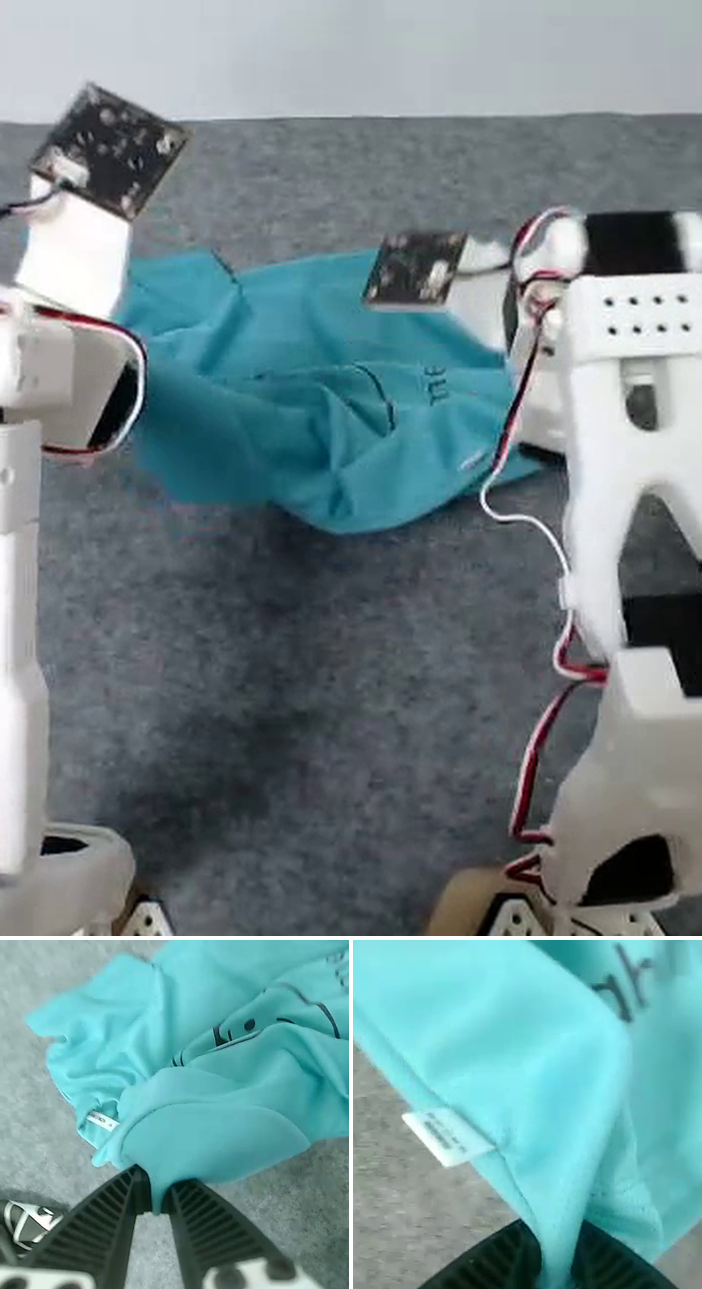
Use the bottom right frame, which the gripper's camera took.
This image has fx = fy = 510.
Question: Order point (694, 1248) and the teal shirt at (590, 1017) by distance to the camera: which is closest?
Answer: The teal shirt at (590, 1017).

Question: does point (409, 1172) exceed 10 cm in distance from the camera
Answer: Yes.

